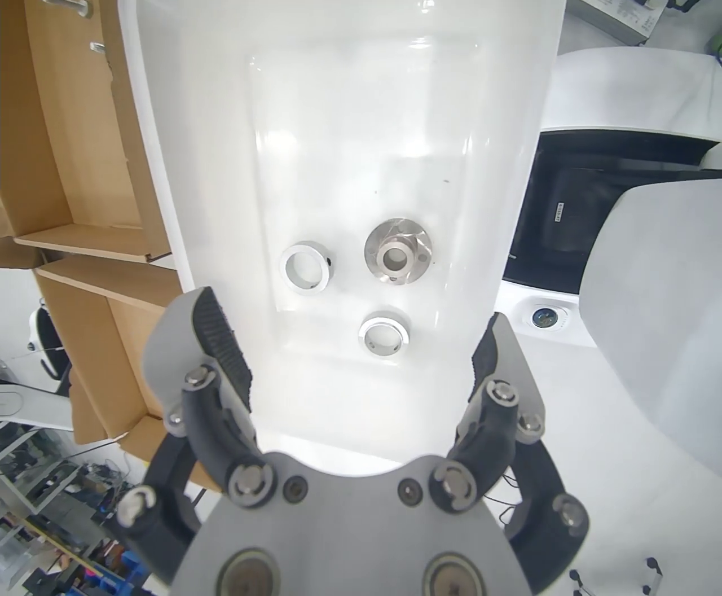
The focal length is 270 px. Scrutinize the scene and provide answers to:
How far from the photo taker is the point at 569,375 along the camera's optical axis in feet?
3.30

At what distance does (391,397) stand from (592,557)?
2.44 metres

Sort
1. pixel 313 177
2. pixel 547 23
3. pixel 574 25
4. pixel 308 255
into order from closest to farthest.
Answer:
pixel 547 23, pixel 313 177, pixel 308 255, pixel 574 25

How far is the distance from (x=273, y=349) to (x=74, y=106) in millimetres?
329

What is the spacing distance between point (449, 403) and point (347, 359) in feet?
0.40

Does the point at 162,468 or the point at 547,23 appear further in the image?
the point at 547,23

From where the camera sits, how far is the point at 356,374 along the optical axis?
0.30 m

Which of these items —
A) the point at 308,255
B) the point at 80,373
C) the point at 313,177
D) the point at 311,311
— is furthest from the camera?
the point at 80,373

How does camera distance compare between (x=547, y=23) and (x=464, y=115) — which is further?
(x=464, y=115)

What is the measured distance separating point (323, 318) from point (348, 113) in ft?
0.60

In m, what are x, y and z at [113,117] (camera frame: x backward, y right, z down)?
(-0.241, -0.232, -0.179)

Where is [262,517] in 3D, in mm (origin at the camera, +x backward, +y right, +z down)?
(-54, -18, 45)

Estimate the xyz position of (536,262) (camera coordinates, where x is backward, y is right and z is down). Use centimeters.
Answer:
(-57.0, 40.0, -8.6)

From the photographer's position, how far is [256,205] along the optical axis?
246mm

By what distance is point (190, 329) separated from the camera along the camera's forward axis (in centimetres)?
8.6

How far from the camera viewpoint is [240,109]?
214 mm

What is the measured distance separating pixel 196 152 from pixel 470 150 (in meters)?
0.23

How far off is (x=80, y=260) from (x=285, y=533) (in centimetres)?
41.3

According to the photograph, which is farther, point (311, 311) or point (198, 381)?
point (311, 311)

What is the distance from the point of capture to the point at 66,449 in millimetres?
2686

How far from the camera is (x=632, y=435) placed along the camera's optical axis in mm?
1057

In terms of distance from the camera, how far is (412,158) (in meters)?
0.20

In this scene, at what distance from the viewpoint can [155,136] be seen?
14.4 centimetres
